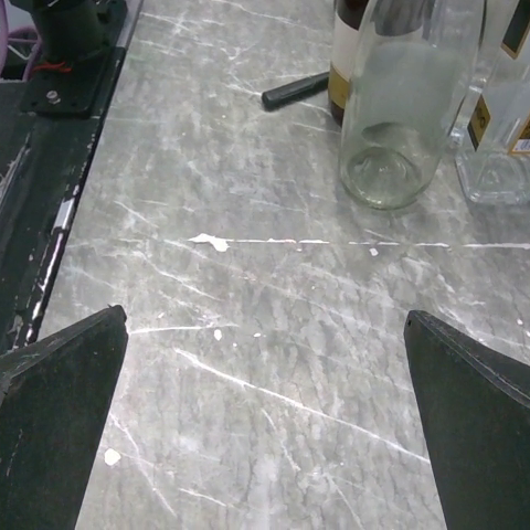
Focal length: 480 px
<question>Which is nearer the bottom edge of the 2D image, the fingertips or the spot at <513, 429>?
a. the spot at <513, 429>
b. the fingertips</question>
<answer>a. the spot at <513, 429></answer>
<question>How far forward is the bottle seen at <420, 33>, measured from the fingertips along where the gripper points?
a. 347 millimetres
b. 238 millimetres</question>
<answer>b. 238 millimetres</answer>
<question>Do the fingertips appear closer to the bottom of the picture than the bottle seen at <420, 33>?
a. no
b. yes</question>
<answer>b. yes</answer>
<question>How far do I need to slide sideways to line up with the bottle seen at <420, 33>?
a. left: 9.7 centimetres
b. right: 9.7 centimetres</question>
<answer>b. right: 9.7 centimetres</answer>
